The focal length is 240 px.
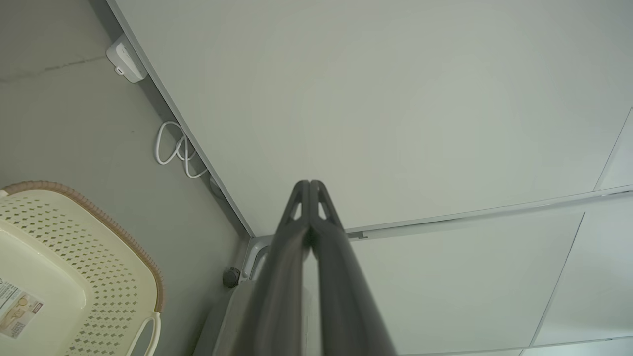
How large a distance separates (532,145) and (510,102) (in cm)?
16.7

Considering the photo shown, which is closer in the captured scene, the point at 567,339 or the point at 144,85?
the point at 144,85

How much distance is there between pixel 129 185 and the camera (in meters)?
0.558

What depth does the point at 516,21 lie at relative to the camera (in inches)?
19.33

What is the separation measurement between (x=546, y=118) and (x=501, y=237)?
44.7 centimetres

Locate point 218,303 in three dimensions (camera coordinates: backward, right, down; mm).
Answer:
(-678, -279, 380)

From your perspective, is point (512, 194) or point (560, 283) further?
point (560, 283)

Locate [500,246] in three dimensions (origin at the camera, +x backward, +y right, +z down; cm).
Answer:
(-87.0, 67.5, 27.9)

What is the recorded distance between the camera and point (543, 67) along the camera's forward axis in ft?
1.768

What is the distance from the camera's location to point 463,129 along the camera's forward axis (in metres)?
0.641

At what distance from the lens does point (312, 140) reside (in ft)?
2.251

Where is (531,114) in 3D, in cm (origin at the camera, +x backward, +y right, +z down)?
(-60.5, 55.4, -14.4)

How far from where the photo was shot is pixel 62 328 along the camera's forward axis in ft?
1.208

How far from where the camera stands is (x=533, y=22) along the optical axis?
1.607 feet

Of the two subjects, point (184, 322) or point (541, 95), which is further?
point (184, 322)

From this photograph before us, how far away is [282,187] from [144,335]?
494 mm

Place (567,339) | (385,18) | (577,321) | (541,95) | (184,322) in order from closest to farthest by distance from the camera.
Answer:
(385,18) < (541,95) < (184,322) < (577,321) < (567,339)

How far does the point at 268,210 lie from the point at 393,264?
55.2cm

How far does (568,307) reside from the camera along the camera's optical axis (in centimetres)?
104.9

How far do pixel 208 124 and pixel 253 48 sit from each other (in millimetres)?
251

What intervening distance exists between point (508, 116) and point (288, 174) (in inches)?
24.46

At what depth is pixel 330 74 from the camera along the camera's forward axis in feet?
1.906

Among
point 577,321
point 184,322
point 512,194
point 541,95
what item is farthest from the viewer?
point 577,321
